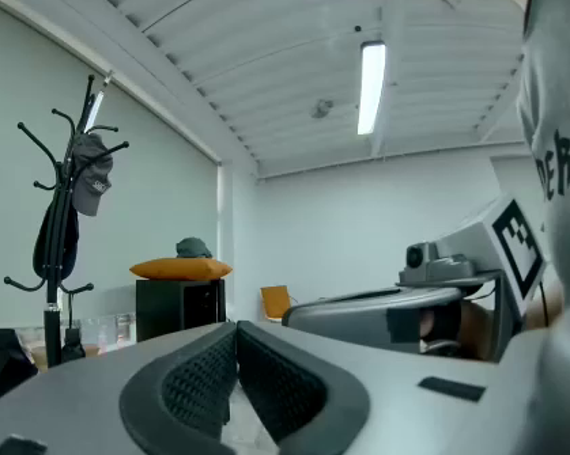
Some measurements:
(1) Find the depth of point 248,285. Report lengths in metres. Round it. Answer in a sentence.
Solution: From the viewpoint of this photo, point 248,285 is 2.7 m away.
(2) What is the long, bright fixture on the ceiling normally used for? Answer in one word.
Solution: Lighting
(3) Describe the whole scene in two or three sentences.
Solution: A gripper with two dark, textured fingers reaches over a pale grey surface in a bright room with white walls. On the left are a black stand with curved hooks and a black cabinet with an orange cushion on top. On the right, part of a person in a light top is visible near a device and a panel bearing a black-and-white square marker.
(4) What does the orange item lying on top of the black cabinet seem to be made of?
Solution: Soft, padded fabric
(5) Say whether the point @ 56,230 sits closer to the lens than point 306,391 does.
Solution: No
